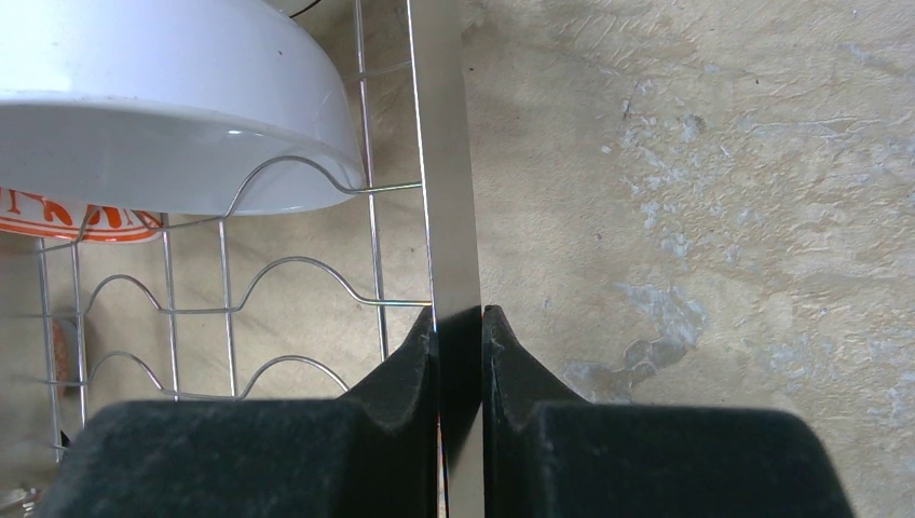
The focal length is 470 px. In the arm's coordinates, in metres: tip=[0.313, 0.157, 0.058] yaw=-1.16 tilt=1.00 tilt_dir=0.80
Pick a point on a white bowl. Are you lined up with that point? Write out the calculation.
White bowl: pixel (163, 92)
Going straight down, the gripper lands at: (516, 304)
Offset right in the picture ≈ -0.035 m
Offset up in the picture ≈ 0.055 m
Picture right, in the arm's axes = (cos(yaw), sin(yaw)) = (cos(-1.16), sin(-1.16)) = (0.399, -0.917)
Picture up, in the arm's axes = (-sin(yaw), cos(yaw)) = (0.917, 0.399)
Move = offset right × picture right + offset up × picture up = -0.035 × (0.399, -0.917) + 0.055 × (0.917, 0.399) = (0.036, 0.054) m
New position = tip + move = (0.313, 0.157) + (0.036, 0.054) = (0.349, 0.211) m
Length of the move = √(0.036² + 0.054²) = 0.065 m
Lined up (within 0.02 m)? 0.065 ≥ 0.02, so no
